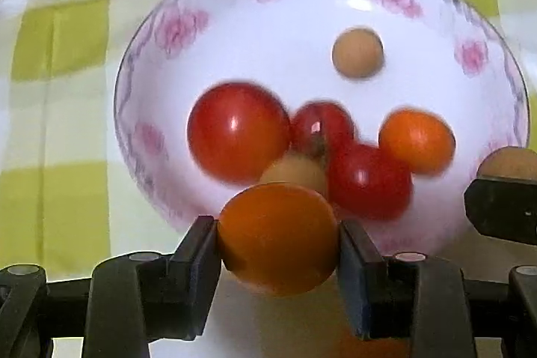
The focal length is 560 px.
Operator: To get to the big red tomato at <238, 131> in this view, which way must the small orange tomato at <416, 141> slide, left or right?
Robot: Left.
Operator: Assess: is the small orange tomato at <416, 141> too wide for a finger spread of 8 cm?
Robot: No.
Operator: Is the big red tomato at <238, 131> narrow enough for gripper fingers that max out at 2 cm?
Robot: No.
